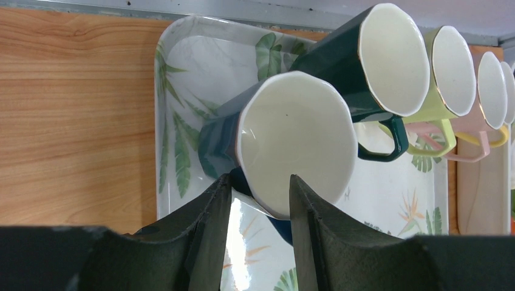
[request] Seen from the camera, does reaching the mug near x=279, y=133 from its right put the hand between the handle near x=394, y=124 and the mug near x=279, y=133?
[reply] yes
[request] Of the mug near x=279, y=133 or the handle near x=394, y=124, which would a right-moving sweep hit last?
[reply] the handle
